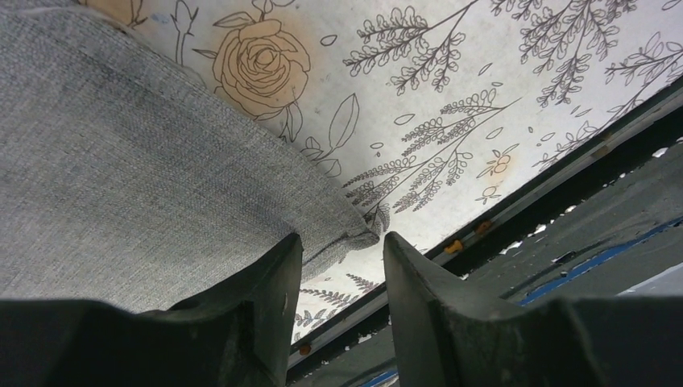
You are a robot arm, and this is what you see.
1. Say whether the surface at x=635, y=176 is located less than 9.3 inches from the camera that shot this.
Yes
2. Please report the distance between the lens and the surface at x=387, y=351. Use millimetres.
Roughly 245 millimetres
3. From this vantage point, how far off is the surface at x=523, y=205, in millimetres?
Roughly 167 millimetres
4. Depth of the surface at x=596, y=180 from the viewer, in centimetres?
Roughly 15.9 centimetres
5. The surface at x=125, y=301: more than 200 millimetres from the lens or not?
No
